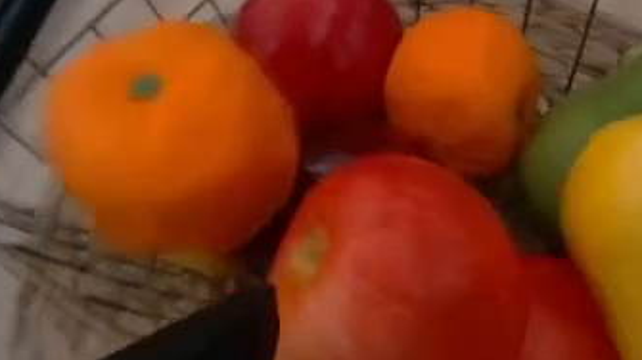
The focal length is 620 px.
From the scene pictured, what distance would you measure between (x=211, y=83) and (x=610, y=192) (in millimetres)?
119

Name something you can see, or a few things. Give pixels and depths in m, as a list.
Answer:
- apple (393, 292): 0.151 m

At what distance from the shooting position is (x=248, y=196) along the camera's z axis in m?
0.196

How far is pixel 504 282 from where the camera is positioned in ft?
0.537

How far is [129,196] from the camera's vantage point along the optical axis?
185 millimetres

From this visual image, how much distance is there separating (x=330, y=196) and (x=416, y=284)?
1.36 inches

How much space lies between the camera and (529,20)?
34.8 centimetres

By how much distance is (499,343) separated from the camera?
165 mm

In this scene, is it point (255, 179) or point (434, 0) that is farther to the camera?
point (434, 0)

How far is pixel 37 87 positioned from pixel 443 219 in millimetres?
319

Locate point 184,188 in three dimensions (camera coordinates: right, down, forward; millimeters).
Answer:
(-37, 3, 186)

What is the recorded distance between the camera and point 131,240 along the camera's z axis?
0.198m

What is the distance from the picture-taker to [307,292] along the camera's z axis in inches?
6.30

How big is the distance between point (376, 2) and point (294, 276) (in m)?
0.155

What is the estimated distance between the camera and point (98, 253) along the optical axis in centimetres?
32.3

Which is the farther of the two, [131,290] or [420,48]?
[131,290]

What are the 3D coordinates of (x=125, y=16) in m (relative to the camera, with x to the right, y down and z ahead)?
(-0.118, -0.101, 0.417)

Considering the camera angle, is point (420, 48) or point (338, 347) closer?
point (338, 347)
